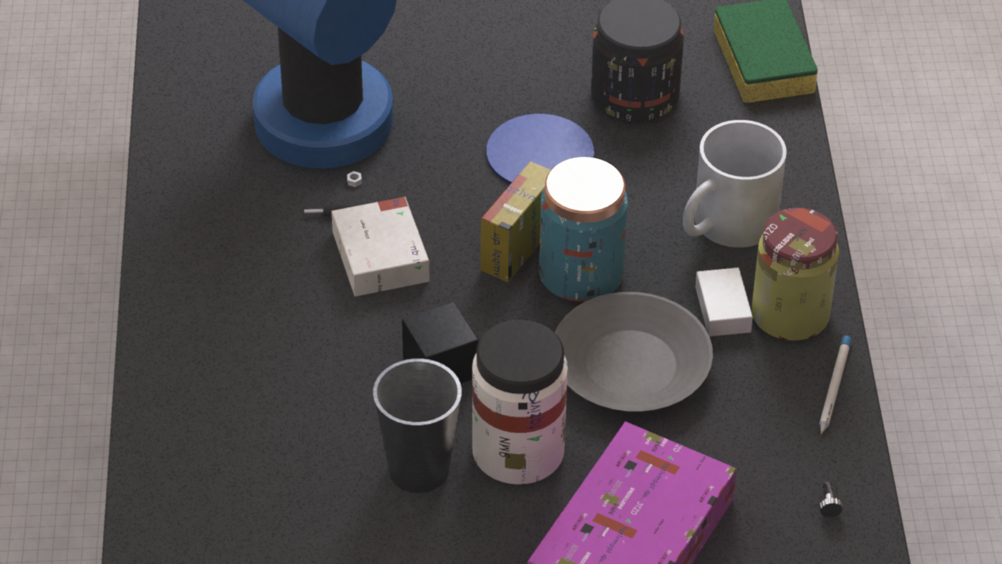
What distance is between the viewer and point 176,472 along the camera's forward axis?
2278mm

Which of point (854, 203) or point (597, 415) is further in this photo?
point (854, 203)

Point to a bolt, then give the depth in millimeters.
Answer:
[829, 502], 2237 millimeters

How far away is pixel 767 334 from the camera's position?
2393mm

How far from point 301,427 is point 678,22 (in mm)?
549

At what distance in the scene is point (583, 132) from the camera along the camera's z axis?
2.566 m

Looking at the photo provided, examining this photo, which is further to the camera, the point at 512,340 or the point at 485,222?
the point at 485,222

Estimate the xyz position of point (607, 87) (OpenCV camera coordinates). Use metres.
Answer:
(0.102, -0.184, 2.558)

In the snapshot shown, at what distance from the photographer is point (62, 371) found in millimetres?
3185

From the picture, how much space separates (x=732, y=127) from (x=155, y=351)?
56.0 centimetres

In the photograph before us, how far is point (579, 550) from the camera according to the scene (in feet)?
7.123

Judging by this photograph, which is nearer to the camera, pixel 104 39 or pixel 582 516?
pixel 582 516

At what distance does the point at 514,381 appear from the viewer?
2178 mm

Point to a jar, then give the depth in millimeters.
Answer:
(582, 229), 2345 millimeters

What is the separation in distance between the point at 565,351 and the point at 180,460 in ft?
1.143

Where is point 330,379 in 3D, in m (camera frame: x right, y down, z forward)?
(-0.149, 0.085, 2.351)

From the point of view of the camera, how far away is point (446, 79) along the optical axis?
262.2cm

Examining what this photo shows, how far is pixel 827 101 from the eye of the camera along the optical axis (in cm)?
352.2

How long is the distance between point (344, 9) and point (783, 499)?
0.588 meters
